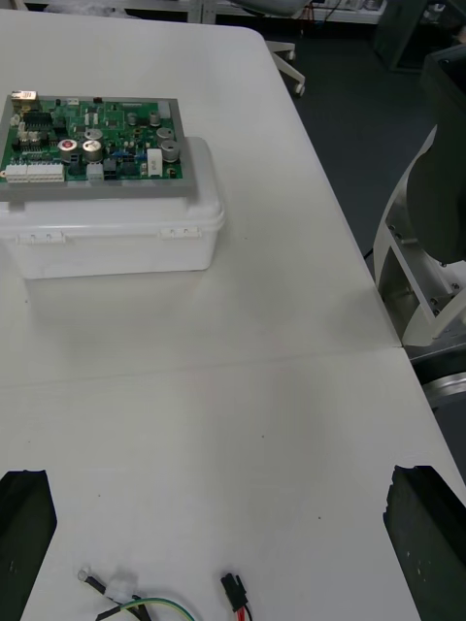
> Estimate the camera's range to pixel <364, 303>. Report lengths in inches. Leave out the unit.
20.7
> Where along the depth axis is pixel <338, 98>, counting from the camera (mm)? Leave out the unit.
2331
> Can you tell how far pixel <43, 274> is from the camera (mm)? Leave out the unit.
456
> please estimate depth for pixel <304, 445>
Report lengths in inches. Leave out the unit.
16.0
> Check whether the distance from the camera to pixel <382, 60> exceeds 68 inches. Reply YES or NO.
YES
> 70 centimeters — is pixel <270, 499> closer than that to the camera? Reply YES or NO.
YES
